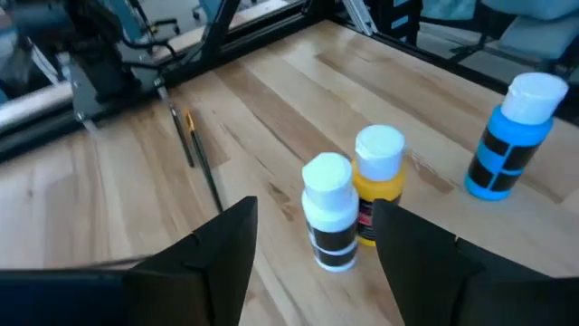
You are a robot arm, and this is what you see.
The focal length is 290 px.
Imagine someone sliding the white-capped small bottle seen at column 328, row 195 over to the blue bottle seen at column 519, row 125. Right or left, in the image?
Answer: right
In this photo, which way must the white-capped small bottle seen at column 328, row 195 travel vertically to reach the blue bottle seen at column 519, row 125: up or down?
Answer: up
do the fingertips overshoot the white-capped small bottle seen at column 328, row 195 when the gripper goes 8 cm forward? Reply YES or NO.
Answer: YES
